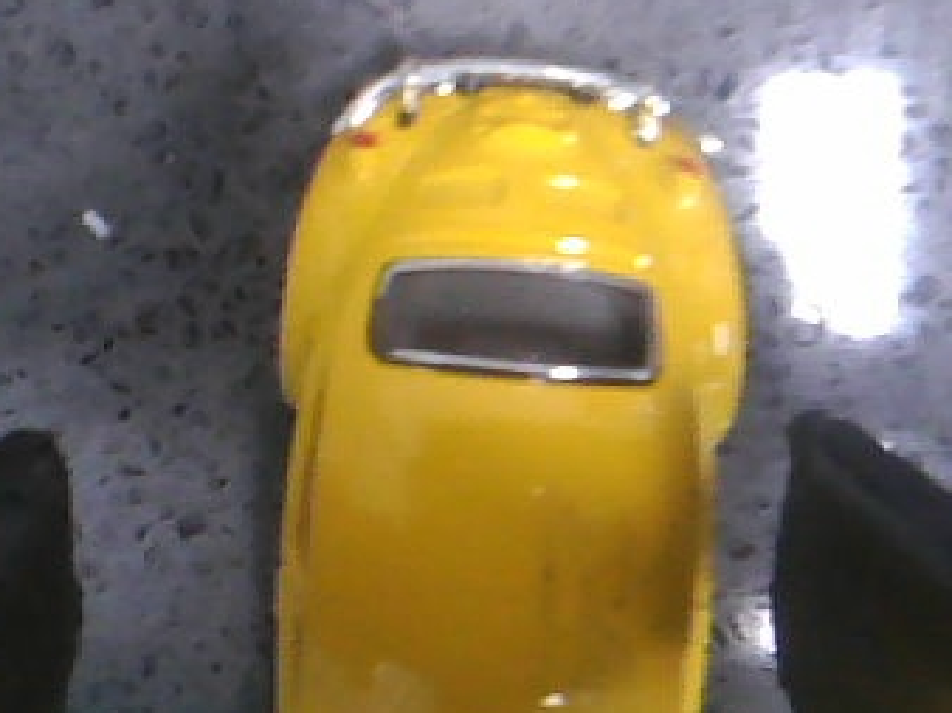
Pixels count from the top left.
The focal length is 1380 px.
gripper-frame in-plane gripper move to the yellow beetle @ [514, 317]: right by 0.009 m / up by 0.020 m
the yellow beetle @ [514, 317] axial distance ahead of gripper: 0.012 m
